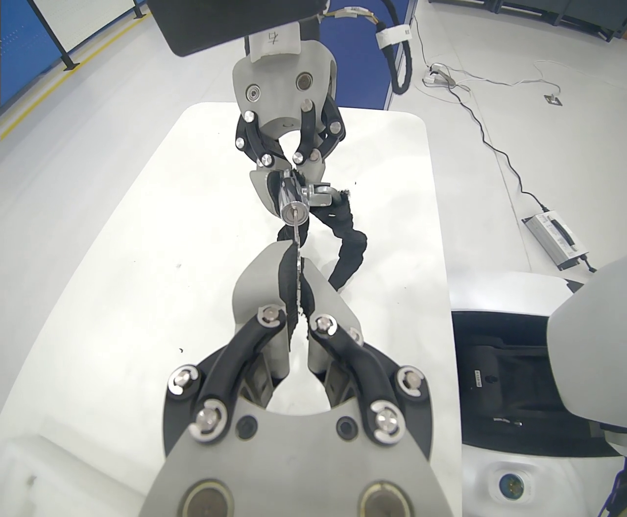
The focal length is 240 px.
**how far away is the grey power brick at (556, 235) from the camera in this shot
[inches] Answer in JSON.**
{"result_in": 37.6}

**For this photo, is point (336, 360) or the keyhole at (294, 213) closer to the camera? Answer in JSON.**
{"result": "point (336, 360)"}

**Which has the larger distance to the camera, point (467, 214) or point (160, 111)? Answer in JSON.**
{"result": "point (160, 111)"}

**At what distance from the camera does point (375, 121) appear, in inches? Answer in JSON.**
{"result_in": 20.8}

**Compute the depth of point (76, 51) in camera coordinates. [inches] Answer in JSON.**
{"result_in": 89.6}

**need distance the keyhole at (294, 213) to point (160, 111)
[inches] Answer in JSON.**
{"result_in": 86.5}

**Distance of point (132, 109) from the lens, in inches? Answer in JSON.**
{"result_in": 69.1}

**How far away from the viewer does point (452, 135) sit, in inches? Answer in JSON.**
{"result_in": 56.4}

